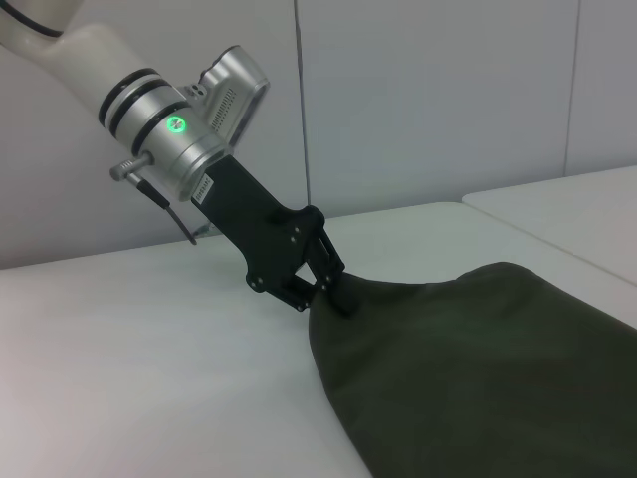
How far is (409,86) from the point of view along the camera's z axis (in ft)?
2.503

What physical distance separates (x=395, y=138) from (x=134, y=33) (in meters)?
0.336

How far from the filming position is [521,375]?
1.336 ft

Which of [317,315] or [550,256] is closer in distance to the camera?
[317,315]

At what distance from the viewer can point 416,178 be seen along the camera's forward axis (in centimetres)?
81.3

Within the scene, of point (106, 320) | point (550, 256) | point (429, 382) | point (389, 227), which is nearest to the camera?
point (429, 382)

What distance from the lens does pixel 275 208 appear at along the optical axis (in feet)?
1.481

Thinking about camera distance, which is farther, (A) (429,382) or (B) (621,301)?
(B) (621,301)

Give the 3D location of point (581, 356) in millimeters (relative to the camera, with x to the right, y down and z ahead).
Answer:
(181, 81, 428)

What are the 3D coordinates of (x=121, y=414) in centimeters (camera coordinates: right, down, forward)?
(-13.3, 11.5, 39.9)

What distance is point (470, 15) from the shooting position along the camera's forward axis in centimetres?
75.7

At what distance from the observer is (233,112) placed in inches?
19.39

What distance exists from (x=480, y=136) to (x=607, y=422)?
1.729 feet

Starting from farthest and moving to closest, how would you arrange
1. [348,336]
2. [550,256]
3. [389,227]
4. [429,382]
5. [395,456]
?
[389,227] → [550,256] → [348,336] → [429,382] → [395,456]

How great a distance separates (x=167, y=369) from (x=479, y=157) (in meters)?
0.550

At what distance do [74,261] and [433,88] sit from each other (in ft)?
1.573

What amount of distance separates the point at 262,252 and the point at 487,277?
0.203 metres

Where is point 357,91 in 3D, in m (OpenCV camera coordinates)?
(0.041, -0.183, 0.743)

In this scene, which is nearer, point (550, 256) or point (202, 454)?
point (202, 454)

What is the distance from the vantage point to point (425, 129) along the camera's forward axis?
2.597ft

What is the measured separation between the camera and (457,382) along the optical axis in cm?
40.3

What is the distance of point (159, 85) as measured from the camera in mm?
453

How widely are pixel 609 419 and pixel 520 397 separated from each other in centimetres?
5.2
